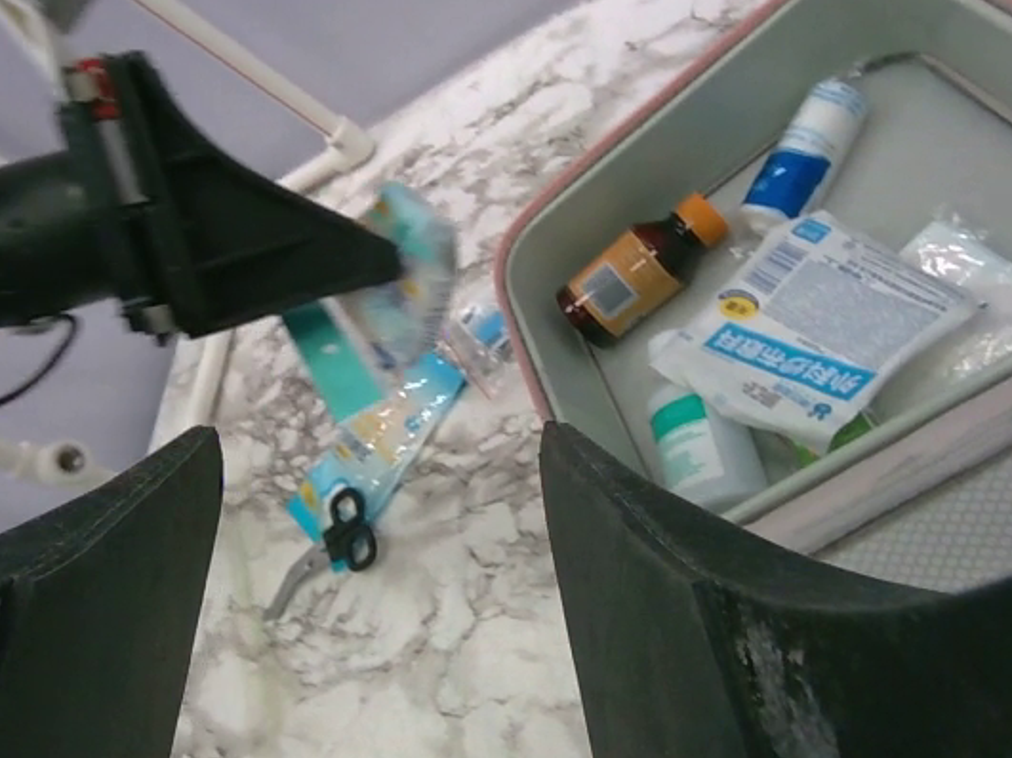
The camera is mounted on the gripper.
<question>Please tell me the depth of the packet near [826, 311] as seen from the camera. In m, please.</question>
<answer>Around 0.335 m.</answer>
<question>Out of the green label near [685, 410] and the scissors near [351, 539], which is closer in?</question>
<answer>The green label, I think.</answer>
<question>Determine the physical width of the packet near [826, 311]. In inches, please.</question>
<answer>Close to 4.1 in.</answer>
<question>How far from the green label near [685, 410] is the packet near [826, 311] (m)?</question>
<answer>Approximately 0.076 m.</answer>
